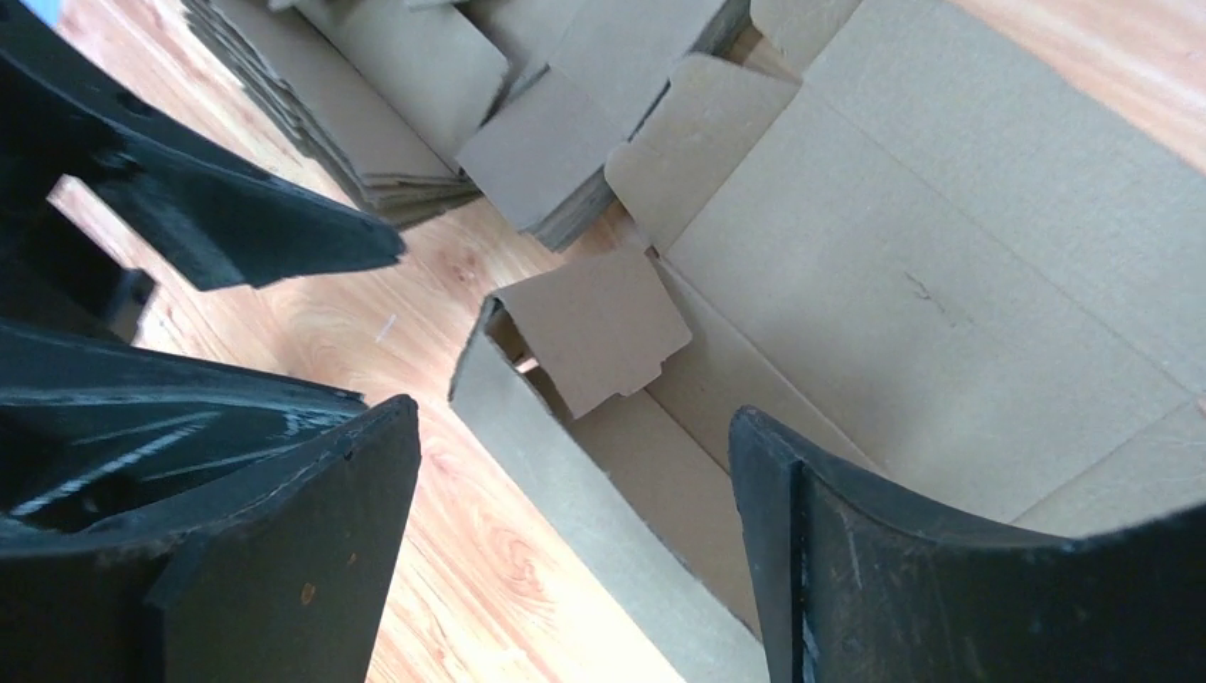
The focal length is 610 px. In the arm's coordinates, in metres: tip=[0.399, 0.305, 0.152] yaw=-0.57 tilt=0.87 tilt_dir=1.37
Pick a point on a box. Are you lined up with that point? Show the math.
Box: pixel (915, 276)
Where the gripper would land if lowered straight down: (708, 354)
Offset right in the picture ≈ 0.081 m
Offset up in the picture ≈ 0.033 m
Picture right, in the arm's axes = (cos(yaw), sin(yaw)) = (cos(-0.57), sin(-0.57)) = (0.842, -0.540)
Picture up, in the arm's axes = (-sin(yaw), cos(yaw)) = (0.540, 0.842)
Move = offset right × picture right + offset up × picture up = 0.081 × (0.842, -0.540) + 0.033 × (0.540, 0.842) = (0.086, -0.016) m
New position = tip + move = (0.399, 0.305) + (0.086, -0.016) = (0.485, 0.289) m
Length of the move = √(0.086² + (-0.016)²) = 0.087 m
Lined up (within 0.02 m)? 0.087 ≥ 0.02, so no
